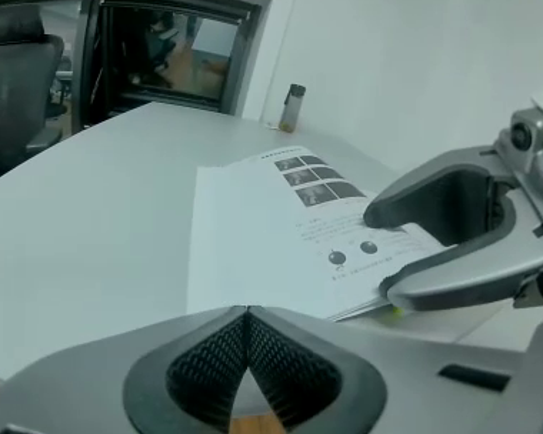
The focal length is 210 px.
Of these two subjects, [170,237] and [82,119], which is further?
[82,119]

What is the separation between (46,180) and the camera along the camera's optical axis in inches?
6.57

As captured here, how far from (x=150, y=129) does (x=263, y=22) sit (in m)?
0.781

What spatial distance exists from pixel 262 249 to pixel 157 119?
1.777 ft

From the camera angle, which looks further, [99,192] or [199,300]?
[99,192]

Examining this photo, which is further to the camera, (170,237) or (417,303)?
(170,237)

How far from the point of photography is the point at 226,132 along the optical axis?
57.0cm

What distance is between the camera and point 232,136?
542 millimetres

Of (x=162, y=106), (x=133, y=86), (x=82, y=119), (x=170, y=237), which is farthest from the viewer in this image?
(x=133, y=86)

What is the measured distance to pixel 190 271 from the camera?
5.90 inches

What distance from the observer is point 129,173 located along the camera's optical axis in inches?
9.33

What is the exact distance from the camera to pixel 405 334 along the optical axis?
0.504 feet

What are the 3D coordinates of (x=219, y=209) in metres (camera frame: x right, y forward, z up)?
(-0.055, 0.223, 0.008)

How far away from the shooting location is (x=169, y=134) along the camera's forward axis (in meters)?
0.415

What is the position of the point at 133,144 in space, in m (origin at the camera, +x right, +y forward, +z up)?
(-0.238, 0.317, 0.125)

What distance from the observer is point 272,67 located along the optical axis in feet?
2.711

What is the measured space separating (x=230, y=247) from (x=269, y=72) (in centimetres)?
93.1

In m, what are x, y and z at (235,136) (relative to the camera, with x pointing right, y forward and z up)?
(-0.096, 0.550, 0.218)

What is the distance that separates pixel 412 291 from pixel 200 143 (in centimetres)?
43.0

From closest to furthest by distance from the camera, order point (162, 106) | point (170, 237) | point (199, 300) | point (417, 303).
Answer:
point (417, 303), point (199, 300), point (170, 237), point (162, 106)

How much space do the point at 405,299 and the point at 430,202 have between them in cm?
8.9

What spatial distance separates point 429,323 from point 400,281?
123mm

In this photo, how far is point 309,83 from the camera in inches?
35.96
